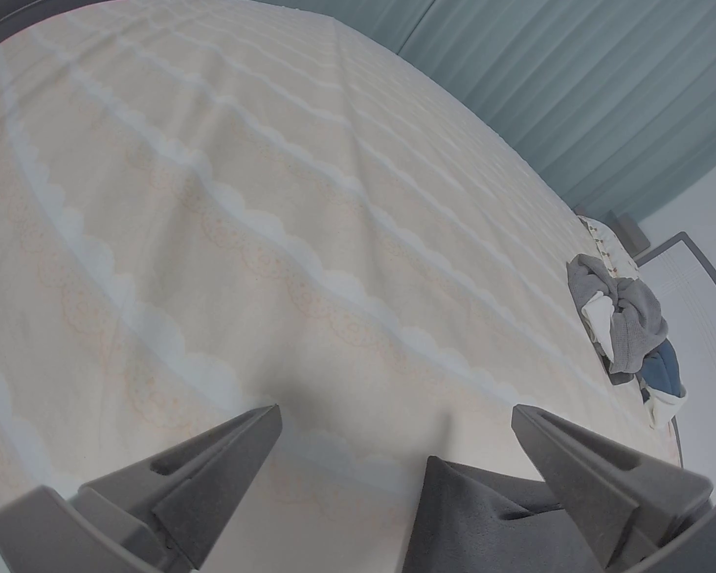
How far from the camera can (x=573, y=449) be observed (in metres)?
0.048

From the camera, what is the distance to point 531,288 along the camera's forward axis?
25.4 cm

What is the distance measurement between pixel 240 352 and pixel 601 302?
465mm

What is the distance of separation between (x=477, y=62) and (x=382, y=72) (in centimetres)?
87.9

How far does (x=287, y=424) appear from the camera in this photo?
0.096m

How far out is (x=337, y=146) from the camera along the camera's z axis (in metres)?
0.209

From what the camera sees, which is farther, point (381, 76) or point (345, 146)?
point (381, 76)

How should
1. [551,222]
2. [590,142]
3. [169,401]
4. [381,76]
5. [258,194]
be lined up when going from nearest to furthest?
[169,401] < [258,194] < [381,76] < [551,222] < [590,142]

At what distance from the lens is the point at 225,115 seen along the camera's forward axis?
6.63 inches

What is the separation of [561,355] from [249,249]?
1.011 feet

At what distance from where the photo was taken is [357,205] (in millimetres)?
181

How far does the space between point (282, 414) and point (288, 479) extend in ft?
0.087

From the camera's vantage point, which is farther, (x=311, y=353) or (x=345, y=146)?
(x=345, y=146)

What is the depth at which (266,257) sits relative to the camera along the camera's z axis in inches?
5.10

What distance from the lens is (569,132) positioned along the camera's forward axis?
898 mm

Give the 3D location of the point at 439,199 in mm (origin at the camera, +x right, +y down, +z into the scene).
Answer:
(84, -91, 248)

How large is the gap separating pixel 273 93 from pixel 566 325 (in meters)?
0.435

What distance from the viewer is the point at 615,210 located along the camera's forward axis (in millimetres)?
1011

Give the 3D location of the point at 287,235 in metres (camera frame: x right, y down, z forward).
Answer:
(-0.040, -0.029, 0.142)

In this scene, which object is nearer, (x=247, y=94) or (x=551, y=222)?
(x=247, y=94)

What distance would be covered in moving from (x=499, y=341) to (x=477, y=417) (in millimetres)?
70

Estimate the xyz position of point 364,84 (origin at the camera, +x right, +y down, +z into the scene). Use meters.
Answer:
(0.000, -0.330, 0.350)

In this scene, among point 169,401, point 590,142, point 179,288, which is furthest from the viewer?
point 590,142
